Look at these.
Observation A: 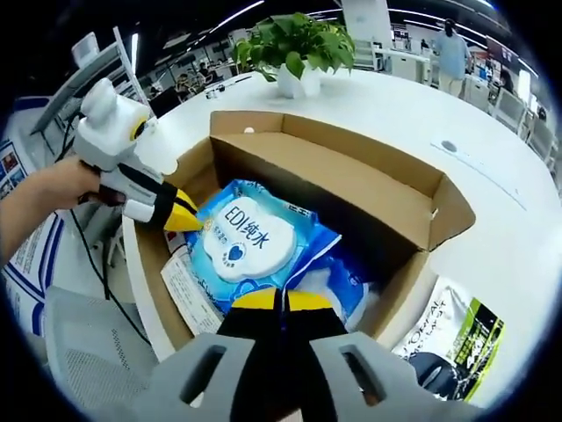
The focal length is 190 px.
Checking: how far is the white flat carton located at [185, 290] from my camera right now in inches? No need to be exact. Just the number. 5
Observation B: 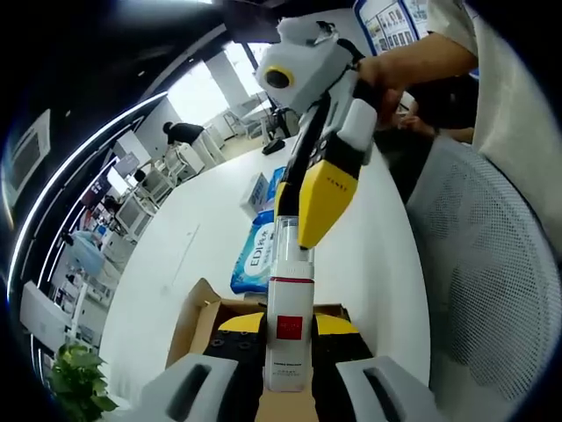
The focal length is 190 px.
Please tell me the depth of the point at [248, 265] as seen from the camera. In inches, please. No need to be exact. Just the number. 12
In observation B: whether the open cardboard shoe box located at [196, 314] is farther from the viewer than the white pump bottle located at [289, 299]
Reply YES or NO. YES
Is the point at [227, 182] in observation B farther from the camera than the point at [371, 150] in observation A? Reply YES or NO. YES
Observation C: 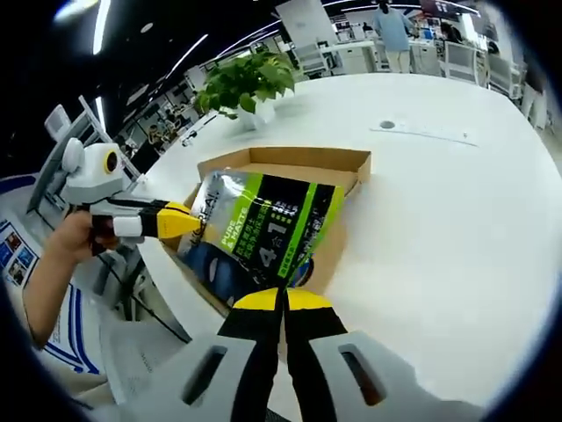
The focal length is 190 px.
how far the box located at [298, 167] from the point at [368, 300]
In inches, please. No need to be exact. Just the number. 11
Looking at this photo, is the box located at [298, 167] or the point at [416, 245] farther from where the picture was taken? box located at [298, 167]
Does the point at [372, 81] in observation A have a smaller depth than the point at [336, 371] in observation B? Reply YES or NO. NO
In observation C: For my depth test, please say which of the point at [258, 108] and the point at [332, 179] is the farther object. point at [258, 108]
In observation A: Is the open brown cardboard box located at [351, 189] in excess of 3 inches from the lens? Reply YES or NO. YES
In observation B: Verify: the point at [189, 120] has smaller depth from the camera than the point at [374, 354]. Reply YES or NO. NO
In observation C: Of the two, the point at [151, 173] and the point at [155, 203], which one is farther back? point at [151, 173]
